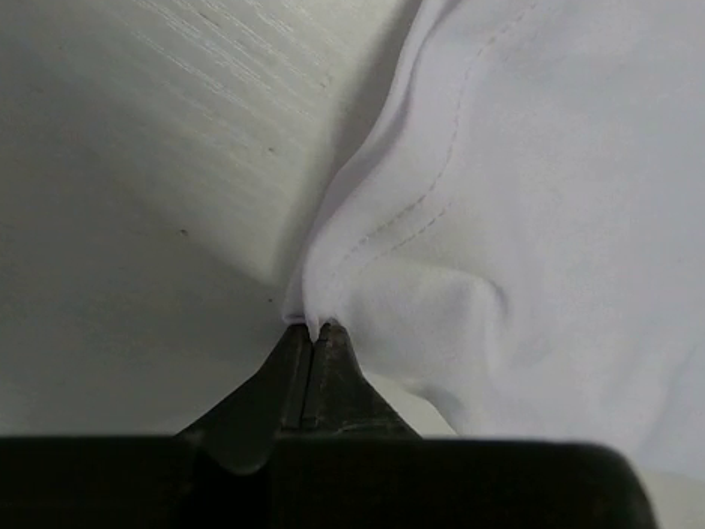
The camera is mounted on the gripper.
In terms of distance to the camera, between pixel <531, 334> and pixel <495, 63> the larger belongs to pixel <531, 334>.
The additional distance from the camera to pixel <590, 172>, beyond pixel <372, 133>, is 1.0 inches.
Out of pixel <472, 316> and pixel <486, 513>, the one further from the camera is pixel <472, 316>.
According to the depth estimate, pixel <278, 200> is 4.9 inches from the camera.
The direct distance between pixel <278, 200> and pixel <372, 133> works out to 0.9 inches.
